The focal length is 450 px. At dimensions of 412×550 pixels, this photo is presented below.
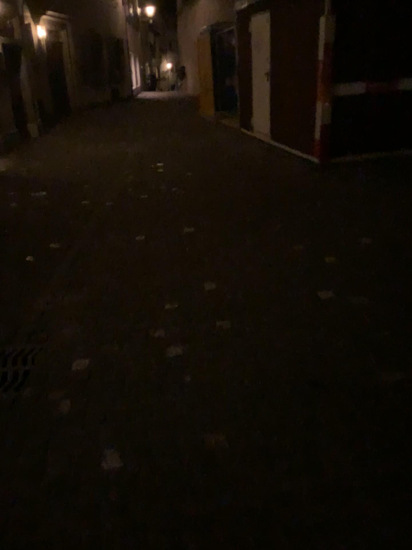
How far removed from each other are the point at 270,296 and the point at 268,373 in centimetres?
89

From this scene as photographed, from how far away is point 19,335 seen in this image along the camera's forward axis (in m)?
2.87

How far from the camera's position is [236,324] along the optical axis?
2.83 metres

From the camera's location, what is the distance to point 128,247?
4.16 metres

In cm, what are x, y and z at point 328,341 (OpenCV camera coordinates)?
(70, 41, 258)

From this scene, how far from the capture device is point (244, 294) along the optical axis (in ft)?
10.5

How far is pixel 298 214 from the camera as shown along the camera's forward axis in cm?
475

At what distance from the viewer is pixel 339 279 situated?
3311 mm

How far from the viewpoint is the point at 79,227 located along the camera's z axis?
4766 millimetres

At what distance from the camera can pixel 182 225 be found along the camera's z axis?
4.58 meters

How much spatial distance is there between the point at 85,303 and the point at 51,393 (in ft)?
3.35

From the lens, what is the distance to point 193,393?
2221 millimetres

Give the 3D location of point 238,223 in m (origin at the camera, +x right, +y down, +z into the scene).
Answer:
(0.33, -0.46, 4.56)

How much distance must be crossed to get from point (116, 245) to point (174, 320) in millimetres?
1554

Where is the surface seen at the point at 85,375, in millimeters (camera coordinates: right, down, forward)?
(-635, 569, 2414)

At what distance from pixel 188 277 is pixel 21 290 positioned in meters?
1.27

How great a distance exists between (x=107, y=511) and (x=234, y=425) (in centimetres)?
63
